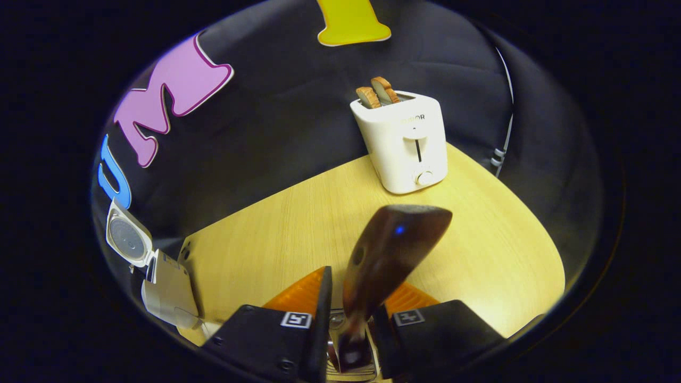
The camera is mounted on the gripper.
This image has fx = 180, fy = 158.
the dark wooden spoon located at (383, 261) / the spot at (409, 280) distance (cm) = 17.4
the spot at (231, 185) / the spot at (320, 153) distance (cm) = 25.3
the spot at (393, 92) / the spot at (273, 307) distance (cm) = 34.8
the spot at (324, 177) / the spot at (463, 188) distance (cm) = 32.4
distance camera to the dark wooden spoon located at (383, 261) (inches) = 2.2
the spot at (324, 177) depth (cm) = 43.4
